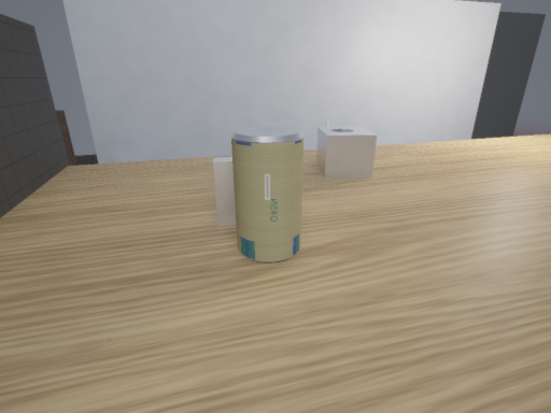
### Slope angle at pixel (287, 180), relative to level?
90 deg

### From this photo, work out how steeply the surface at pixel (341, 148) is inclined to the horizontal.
90 deg

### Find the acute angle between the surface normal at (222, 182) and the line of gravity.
90 deg

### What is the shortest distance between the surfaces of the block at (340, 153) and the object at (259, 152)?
23.6 centimetres

